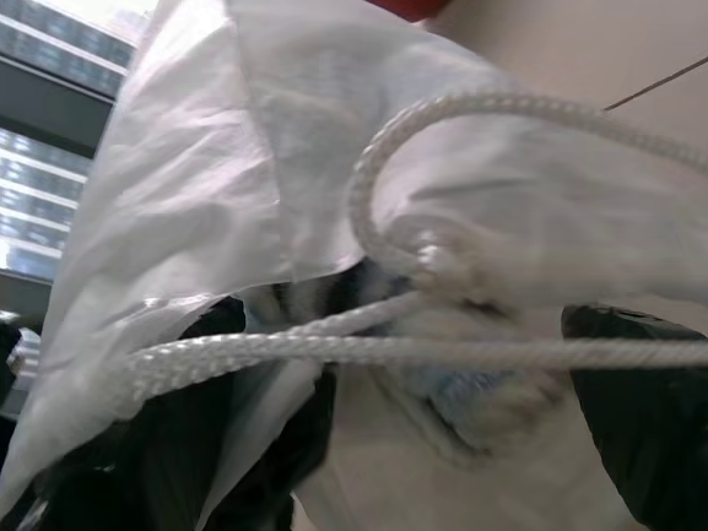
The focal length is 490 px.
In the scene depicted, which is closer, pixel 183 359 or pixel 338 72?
pixel 183 359

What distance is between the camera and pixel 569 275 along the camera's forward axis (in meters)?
0.07

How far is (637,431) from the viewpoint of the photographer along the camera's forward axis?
7.0 centimetres

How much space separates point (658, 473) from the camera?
0.220 feet

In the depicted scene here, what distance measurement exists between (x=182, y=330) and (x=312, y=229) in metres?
0.03

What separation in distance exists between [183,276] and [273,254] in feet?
0.05

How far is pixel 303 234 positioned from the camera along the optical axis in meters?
0.08

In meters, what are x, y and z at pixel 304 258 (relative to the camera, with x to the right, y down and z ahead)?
(-0.008, -0.001, 0.077)

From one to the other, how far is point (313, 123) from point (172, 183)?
31 millimetres

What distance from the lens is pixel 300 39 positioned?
4.60 inches

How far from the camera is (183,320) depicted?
7.1cm

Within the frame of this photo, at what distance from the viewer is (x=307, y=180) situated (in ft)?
0.29

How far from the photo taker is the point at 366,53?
11.5 centimetres

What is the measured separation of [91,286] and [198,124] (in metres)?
0.04

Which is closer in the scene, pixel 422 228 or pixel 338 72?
pixel 422 228

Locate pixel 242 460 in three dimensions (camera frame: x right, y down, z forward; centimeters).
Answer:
(-1.8, 3.1, 7.6)

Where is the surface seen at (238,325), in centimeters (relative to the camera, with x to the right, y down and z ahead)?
(-1.8, 0.9, 7.5)

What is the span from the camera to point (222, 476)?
7.7cm

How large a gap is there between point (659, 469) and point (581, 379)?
17 millimetres

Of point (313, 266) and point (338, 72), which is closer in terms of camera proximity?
point (313, 266)

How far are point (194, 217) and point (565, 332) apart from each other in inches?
2.60
